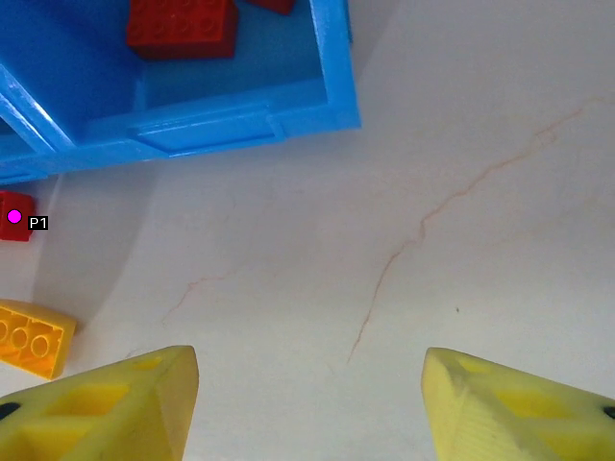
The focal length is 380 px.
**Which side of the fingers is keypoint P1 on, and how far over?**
That's 192 millimeters to the left.

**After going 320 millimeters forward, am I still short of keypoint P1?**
no

